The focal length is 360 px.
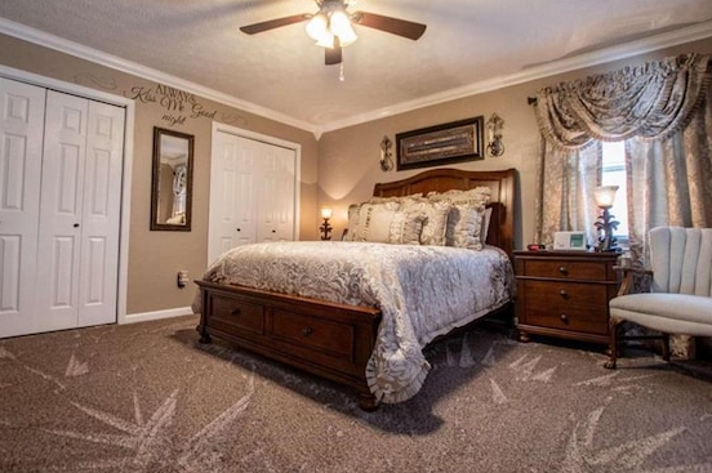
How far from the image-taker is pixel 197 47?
2955 millimetres

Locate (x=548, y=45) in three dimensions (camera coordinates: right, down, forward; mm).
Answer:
(1571, -1571, 3020)

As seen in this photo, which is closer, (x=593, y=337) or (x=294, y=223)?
(x=593, y=337)

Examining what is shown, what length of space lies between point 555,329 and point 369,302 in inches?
70.8

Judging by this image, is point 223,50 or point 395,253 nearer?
point 395,253

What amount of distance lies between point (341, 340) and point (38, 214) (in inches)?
108

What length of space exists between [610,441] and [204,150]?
13.0ft

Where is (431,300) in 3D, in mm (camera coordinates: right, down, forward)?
(431, 373, 2137)

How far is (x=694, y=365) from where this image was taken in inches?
96.9

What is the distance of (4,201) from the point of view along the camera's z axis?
2.59m

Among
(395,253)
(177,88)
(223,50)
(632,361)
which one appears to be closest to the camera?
(395,253)

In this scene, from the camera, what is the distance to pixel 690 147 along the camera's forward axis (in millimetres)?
2719

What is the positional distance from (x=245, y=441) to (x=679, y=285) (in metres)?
2.91

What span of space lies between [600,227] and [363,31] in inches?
93.5

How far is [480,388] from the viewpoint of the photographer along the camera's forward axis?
201cm

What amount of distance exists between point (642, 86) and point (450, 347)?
2504 millimetres

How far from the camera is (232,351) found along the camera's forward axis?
2.50 m

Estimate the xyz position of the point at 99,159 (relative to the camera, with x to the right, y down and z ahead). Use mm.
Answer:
(-2301, -695, 3079)

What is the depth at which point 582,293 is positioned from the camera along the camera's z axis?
8.95 ft

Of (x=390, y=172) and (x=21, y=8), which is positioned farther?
(x=390, y=172)

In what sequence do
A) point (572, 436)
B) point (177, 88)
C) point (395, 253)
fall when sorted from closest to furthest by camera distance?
point (572, 436)
point (395, 253)
point (177, 88)

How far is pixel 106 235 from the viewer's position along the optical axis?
3129mm

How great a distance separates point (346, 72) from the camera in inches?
137
